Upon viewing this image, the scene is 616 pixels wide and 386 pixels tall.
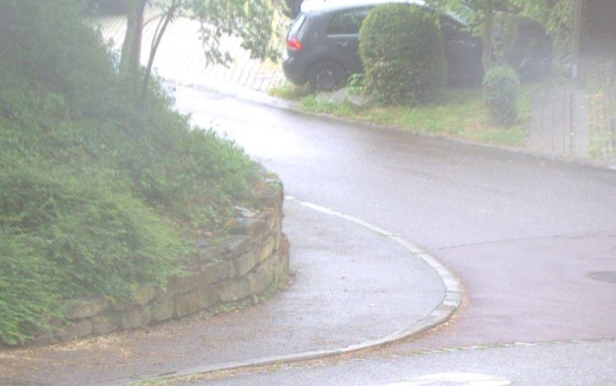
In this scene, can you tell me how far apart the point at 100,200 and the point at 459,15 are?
58.0ft

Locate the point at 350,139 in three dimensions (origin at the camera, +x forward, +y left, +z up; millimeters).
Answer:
(35461, -595, 745)

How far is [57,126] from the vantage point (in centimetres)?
2243

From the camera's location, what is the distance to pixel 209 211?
2262 centimetres

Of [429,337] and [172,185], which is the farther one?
[172,185]

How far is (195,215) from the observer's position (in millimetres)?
22496

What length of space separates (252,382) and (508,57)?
20.7 metres

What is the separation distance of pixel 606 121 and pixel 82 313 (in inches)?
751

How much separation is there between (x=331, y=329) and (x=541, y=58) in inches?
743

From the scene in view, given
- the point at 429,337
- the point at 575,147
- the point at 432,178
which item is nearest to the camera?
the point at 429,337

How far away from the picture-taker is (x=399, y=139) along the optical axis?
3560 centimetres

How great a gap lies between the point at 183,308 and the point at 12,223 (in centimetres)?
161

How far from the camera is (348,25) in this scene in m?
39.4

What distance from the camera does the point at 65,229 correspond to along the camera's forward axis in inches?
774

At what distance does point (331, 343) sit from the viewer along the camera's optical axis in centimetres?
1980

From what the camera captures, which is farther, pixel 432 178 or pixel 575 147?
pixel 575 147

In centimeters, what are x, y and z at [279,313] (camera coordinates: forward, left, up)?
(2178, 24, -103)

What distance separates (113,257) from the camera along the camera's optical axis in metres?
19.5

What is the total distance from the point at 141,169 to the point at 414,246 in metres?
4.80

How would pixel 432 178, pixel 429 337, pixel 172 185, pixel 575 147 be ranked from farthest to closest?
1. pixel 575 147
2. pixel 432 178
3. pixel 172 185
4. pixel 429 337

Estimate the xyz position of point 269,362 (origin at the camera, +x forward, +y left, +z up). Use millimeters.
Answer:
(18064, 279, -1201)

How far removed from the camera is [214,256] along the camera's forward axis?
2123 centimetres
